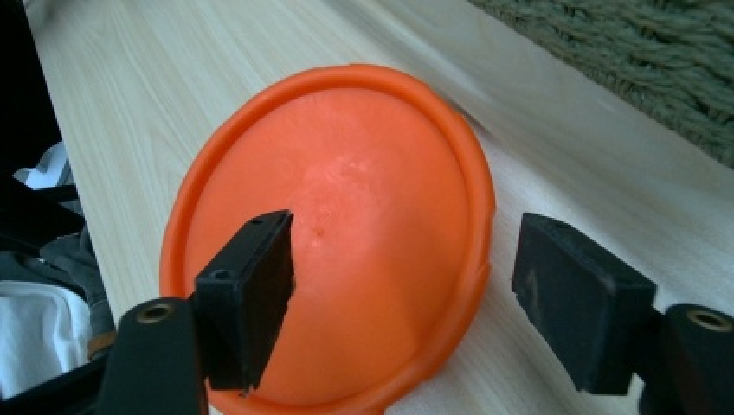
The distance from the camera to the point at (205,92) is 234 mm.
The vector from the point at (217,241) to the point at (205,92) has a length of 109 mm.
The depth of the point at (217,241) is 176 mm.
Between the point at (663,211) and the point at (87,360), the one that comes first in depth is the point at (663,211).
From the viewpoint of this photo, the point at (56,362) is 280 mm away.
Of the pair the point at (289,263) and the point at (459,75), the one farther out is the point at (459,75).
